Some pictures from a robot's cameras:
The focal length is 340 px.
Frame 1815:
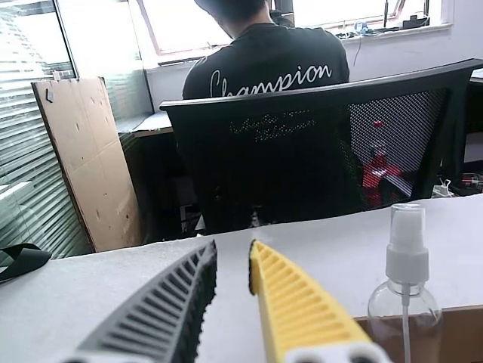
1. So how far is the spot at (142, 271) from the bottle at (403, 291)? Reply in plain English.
The distance is about 33.2 centimetres.
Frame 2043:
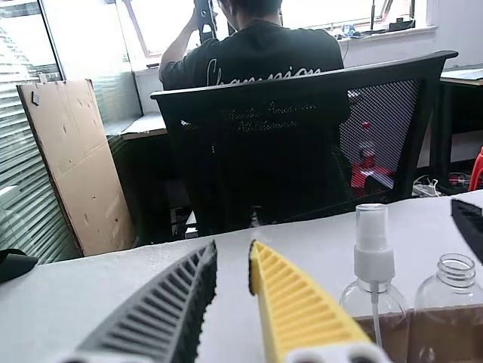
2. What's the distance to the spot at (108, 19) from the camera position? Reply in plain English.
About 147.0 centimetres from the camera.
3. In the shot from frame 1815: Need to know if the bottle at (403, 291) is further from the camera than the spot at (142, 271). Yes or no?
no
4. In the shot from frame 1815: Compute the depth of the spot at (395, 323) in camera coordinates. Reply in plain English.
About 19.4 centimetres from the camera.
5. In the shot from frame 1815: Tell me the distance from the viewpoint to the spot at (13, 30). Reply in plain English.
It's 79.1 centimetres away.
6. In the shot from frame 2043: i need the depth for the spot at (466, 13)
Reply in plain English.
Roughly 178.7 centimetres.
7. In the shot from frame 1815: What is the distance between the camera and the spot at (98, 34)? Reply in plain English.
Looks like 124.1 centimetres.
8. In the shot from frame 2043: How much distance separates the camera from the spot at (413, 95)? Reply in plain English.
Somewhere near 55.1 centimetres.
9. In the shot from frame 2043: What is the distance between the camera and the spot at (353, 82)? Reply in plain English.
That's 52.6 centimetres.
